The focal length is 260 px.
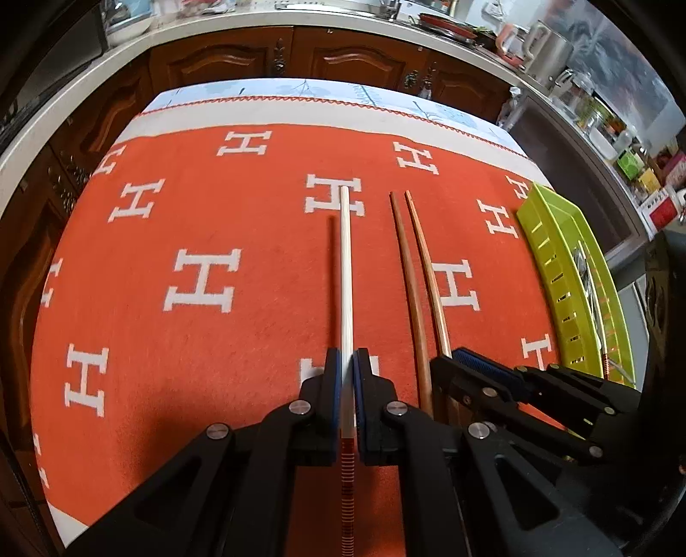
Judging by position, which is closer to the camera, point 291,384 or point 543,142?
point 291,384

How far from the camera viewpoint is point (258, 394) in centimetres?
13.2

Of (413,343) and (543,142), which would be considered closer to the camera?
(413,343)

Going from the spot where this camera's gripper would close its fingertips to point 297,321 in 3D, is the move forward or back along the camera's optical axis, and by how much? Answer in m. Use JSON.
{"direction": "forward", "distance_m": 0.024}

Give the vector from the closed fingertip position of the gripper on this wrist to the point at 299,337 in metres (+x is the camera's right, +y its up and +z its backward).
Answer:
(-0.024, 0.007, -0.020)

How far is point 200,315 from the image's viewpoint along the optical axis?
14.3 cm

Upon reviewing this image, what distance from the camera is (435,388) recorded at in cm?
14.9

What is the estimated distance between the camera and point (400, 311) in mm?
170

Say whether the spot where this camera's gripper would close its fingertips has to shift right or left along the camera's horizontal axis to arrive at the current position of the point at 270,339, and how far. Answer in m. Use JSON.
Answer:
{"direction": "left", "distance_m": 0.041}

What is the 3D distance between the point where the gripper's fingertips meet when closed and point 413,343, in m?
0.06

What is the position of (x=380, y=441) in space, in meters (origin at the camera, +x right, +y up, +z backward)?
(0.012, -0.046, -0.069)

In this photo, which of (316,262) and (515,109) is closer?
(316,262)

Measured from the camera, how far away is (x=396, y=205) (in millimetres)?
209

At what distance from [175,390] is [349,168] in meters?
0.22

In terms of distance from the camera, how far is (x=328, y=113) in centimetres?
26.3

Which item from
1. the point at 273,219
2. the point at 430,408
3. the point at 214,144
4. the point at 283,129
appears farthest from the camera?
the point at 283,129

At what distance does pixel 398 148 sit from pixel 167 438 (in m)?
0.32

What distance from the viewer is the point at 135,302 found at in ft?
0.45

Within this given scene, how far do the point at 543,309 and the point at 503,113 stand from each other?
88.3 centimetres

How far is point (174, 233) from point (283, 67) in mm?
591

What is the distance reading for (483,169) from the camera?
0.28m

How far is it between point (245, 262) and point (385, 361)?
0.356 ft

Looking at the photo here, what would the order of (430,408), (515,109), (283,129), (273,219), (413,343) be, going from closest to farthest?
(430,408) < (413,343) < (273,219) < (283,129) < (515,109)

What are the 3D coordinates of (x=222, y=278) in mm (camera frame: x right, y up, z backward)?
(-76, 7, -156)

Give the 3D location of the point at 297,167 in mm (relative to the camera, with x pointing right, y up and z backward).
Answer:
(-38, 107, -210)

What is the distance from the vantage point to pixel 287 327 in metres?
0.15

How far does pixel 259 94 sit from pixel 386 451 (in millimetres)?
395
